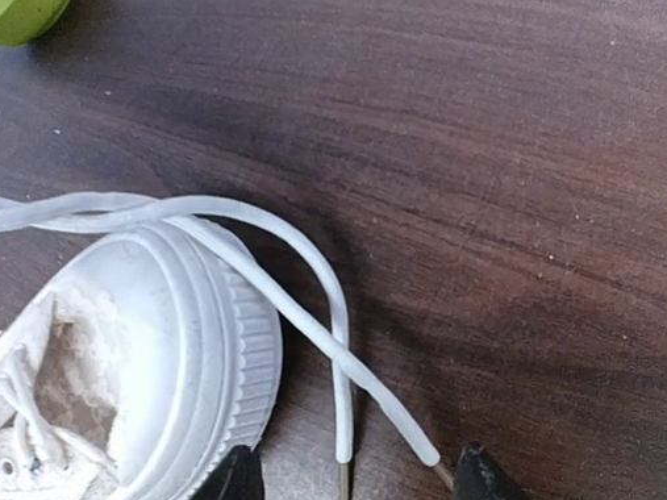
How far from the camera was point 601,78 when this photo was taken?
0.455 feet

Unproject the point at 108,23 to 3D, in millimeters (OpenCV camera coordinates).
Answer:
(-158, -155, 255)

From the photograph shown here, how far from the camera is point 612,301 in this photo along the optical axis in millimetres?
123

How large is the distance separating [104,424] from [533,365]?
5.78 inches

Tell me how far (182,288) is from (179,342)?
0.049ft

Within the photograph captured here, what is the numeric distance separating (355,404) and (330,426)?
0.040 ft

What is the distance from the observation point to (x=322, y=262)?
0.15 m

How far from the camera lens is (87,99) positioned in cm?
23.8

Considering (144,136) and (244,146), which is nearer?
(244,146)

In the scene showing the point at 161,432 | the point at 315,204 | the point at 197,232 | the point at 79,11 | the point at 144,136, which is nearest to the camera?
the point at 161,432

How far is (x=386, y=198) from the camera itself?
157mm

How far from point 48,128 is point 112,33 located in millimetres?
76

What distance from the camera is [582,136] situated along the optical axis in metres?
0.14

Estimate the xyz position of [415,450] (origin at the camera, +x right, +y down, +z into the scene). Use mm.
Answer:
(25, 64, 130)

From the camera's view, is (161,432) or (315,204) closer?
(161,432)

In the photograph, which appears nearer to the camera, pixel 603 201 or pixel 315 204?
pixel 603 201

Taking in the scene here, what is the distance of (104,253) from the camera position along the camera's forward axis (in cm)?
13.0

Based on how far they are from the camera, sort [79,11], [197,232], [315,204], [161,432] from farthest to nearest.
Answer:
1. [79,11]
2. [315,204]
3. [197,232]
4. [161,432]

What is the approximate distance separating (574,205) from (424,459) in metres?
0.10

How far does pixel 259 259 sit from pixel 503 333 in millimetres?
92

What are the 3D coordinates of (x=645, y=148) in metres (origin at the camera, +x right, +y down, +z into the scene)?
(0.110, -0.035, 0.128)

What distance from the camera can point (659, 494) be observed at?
10.2 centimetres

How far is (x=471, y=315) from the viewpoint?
138 millimetres
